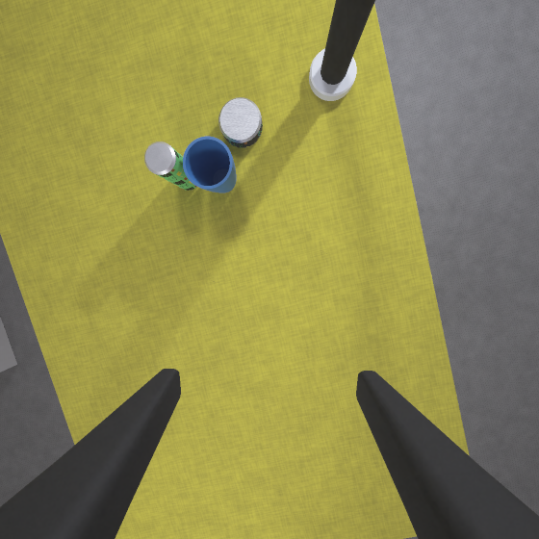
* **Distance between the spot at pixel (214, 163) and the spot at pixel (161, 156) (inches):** 5
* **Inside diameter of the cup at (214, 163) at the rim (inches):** 3
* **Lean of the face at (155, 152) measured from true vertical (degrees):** 90
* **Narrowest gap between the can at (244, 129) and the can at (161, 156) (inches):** 3
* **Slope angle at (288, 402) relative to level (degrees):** 0
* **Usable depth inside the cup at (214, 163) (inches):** 5
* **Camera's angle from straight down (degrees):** 7
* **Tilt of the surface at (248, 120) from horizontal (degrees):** 0
